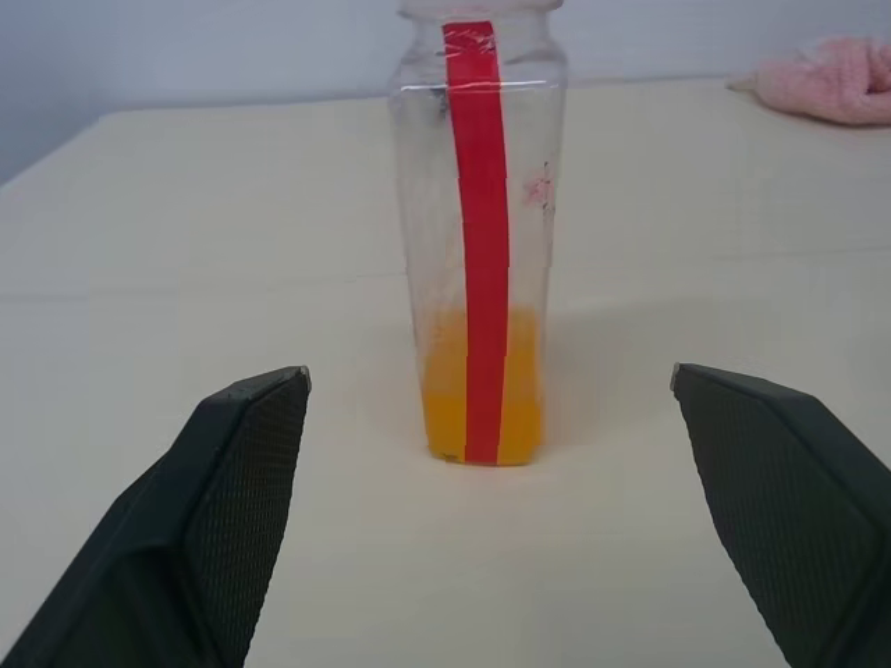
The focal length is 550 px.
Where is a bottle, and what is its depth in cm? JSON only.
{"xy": [478, 89], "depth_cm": 12.7}
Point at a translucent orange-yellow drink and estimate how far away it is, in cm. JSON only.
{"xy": [443, 383], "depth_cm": 18.0}
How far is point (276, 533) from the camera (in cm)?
8.3
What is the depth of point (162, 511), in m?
0.060
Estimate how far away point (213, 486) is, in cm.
6.4
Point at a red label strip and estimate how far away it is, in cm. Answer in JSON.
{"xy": [471, 56], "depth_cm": 12.8}
